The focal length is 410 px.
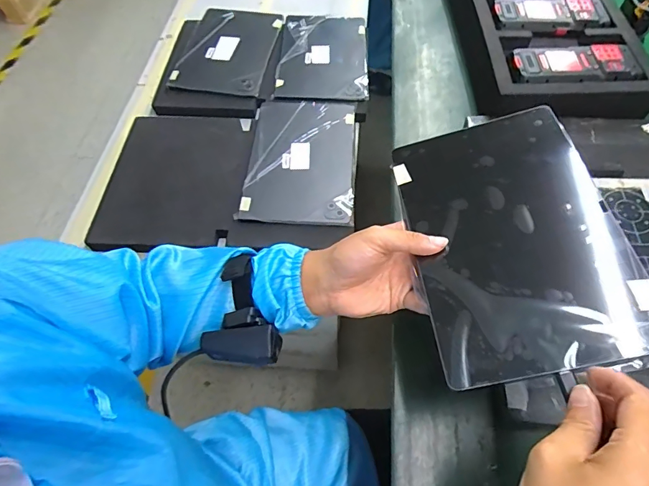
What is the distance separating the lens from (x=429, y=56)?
64.5cm

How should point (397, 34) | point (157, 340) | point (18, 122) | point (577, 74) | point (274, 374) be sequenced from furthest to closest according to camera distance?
point (18, 122) > point (274, 374) > point (397, 34) > point (577, 74) > point (157, 340)

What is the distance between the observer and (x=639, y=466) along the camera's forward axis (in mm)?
199

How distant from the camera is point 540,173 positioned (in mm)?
356

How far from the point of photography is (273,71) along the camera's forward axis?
2.470 feet

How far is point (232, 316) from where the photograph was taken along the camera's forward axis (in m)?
0.392

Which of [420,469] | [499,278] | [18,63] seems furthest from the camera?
[18,63]

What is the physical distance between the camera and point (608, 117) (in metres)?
0.516

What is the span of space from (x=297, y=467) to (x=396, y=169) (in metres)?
0.398

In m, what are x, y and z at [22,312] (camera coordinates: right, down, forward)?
(-0.181, 0.042, 0.259)

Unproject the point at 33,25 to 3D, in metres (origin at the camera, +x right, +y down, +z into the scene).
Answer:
(-1.156, -0.867, 1.711)

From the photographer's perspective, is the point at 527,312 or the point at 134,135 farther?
the point at 134,135

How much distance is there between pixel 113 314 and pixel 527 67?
1.833 feet

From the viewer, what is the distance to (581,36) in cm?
55.3

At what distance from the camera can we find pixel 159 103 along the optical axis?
734 mm

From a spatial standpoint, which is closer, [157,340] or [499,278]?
[499,278]

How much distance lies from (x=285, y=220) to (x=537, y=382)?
0.386 m

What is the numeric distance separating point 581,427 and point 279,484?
1.274 ft

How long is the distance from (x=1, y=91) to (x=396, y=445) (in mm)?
1887

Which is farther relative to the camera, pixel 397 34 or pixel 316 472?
pixel 397 34

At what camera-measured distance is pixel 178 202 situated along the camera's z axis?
66.1cm

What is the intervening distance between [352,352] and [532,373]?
821 mm

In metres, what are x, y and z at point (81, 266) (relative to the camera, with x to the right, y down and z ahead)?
(-0.202, 0.020, 0.356)
